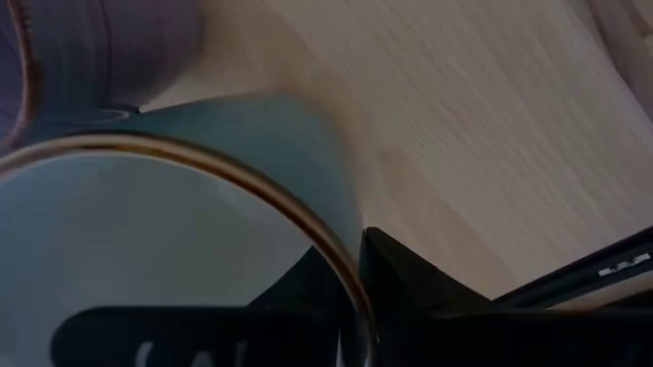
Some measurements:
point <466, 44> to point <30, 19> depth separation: 0.068 m
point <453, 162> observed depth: 0.170 m
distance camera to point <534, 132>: 0.156 m
